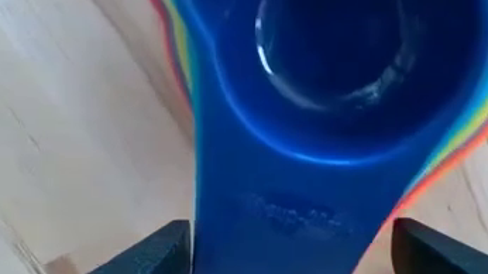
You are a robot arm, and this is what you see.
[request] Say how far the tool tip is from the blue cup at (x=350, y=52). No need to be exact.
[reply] 2 inches.
